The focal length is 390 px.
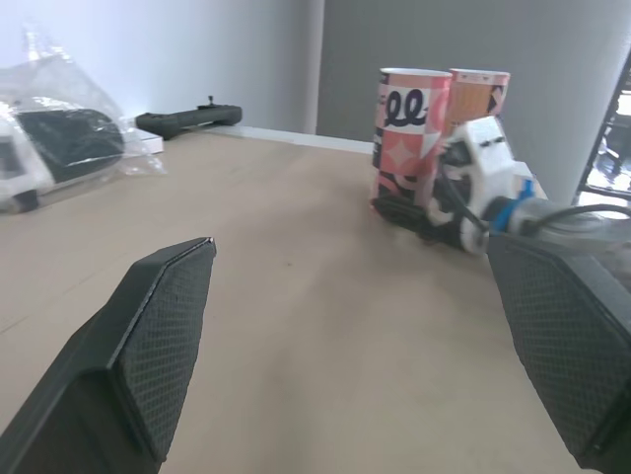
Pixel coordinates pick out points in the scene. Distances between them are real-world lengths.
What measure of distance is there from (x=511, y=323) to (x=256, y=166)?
0.530 meters

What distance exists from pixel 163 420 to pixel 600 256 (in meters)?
0.305

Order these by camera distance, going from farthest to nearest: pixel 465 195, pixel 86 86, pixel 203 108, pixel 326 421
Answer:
pixel 203 108
pixel 86 86
pixel 465 195
pixel 326 421

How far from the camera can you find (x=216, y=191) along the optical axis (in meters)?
0.481

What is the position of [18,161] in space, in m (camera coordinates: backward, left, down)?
(-0.383, 0.301, -0.071)

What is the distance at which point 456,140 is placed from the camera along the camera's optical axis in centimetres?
33.8

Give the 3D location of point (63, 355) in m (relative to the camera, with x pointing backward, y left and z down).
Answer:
(-0.057, 0.038, 0.018)

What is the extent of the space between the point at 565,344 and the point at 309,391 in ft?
0.528

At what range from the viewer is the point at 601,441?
0.201 ft

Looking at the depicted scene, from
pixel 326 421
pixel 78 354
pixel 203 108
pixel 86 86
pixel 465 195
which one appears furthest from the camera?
pixel 203 108

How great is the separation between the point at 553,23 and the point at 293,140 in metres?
0.652

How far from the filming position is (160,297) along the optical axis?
0.068m

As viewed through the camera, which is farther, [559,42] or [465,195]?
[559,42]

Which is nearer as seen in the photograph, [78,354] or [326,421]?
[78,354]

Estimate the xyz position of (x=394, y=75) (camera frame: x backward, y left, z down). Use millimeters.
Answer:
(-386, -77, -157)

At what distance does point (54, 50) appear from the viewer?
487 mm

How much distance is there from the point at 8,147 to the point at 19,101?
0.197ft

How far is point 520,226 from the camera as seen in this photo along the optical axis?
31.3cm

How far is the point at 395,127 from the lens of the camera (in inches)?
15.74

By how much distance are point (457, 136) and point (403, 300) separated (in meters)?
0.153

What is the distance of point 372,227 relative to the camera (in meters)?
0.406

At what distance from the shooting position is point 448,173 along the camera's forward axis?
0.349m

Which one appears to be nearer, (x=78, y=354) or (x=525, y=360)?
(x=78, y=354)
